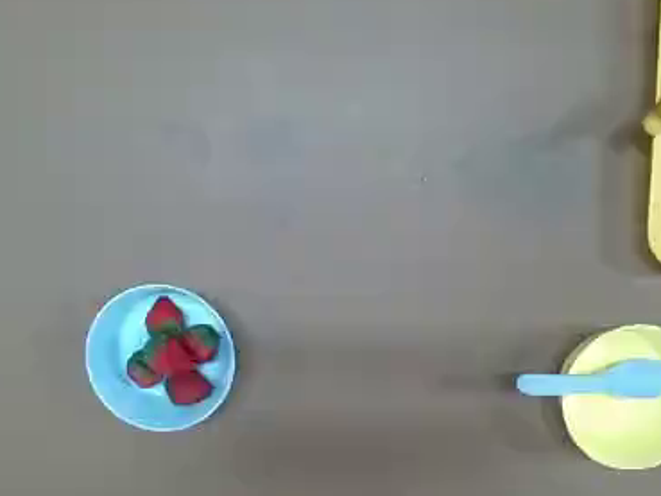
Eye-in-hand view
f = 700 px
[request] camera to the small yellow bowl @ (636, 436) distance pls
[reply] About 0.570 metres.
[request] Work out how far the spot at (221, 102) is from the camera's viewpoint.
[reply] About 0.578 metres.
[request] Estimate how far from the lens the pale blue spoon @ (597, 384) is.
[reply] About 0.548 metres.
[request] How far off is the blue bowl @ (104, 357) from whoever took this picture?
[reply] About 0.555 metres.
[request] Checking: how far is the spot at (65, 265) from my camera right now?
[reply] About 0.582 metres.
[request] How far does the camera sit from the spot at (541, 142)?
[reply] About 0.584 metres.
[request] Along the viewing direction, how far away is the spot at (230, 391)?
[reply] About 0.589 metres.
